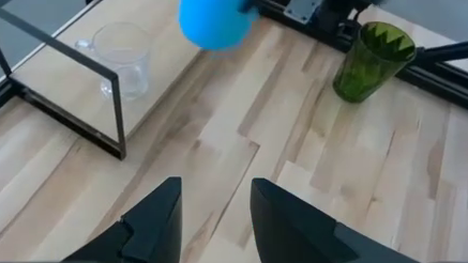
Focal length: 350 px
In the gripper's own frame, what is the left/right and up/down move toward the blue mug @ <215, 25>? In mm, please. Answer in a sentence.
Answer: In gripper coordinates, pointing the fingers straight at the blue mug @ <215, 25> calls for a shift of 19mm to the right and 37mm up.
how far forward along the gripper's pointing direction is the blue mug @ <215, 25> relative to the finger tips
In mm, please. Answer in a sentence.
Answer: Only counting the approach direction, the blue mug @ <215, 25> is forward of the fingertip plane by 278mm.
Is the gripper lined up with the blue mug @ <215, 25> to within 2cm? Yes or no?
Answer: no
